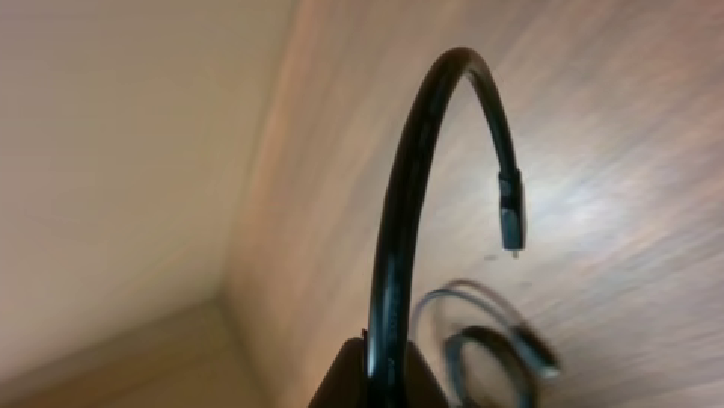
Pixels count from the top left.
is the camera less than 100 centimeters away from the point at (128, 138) yep
